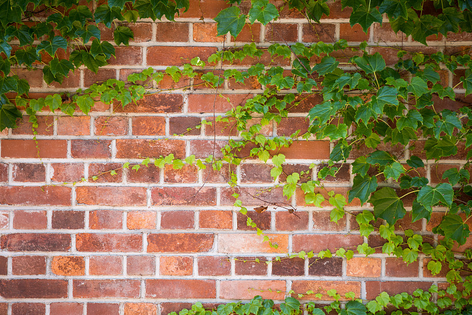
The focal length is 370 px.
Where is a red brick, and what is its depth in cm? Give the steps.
Location: (325, 242)
Edges: (292, 243), (363, 240)
Apparent size = √((363 − 292)² + (243 − 240)²) = 71 px
Physical size ≈ 21.5 cm
Depth = focal length × physical size / apparent size = 370 × 21.5 / 71 = 112.0 cm
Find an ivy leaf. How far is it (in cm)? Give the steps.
Location: (387, 205)
Edges: (377, 191), (398, 218)
Apparent size = √((398 − 377)² + (218 − 191)²) = 34 px
Physical size ≈ 10.1 cm
Depth = focal length × physical size / apparent size = 370 × 10.1 / 34 = 109.9 cm
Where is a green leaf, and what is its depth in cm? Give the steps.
Location: (436, 195)
Edges: (418, 199), (453, 191)
Apparent size = √((453 − 418)² + (199 − 191)²) = 36 px
Physical size ≈ 9.7 cm
Depth = focal length × physical size / apparent size = 370 × 9.7 / 36 = 99.7 cm
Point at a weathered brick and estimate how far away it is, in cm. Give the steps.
Location: (251, 243)
Edges: (218, 243), (288, 243)
Apparent size = 288 − 218 = 70 px
Physical size ≈ 21.3 cm
Depth = focal length × physical size / apparent size = 370 × 21.3 / 70 = 112.6 cm
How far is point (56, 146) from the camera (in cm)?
112.0
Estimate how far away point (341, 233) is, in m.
1.132
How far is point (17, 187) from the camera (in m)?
1.121
